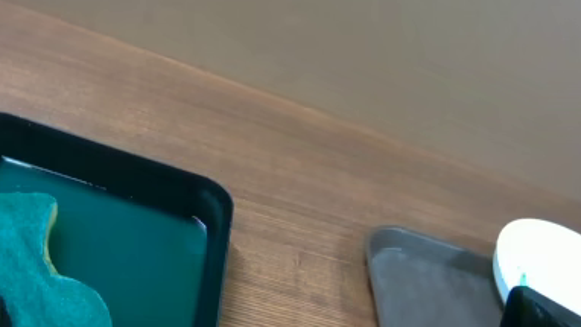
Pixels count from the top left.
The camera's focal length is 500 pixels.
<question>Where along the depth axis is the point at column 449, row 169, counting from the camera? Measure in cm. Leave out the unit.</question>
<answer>64</answer>
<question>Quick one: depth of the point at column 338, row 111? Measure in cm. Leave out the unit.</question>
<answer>64</answer>
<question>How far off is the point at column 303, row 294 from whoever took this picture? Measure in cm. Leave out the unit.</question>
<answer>36</answer>
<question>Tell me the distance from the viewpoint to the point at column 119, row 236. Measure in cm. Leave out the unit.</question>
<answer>32</answer>
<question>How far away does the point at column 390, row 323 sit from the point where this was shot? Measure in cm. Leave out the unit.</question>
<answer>36</answer>
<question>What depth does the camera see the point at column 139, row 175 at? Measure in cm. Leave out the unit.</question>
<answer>34</answer>
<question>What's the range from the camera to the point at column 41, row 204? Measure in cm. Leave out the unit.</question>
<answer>28</answer>
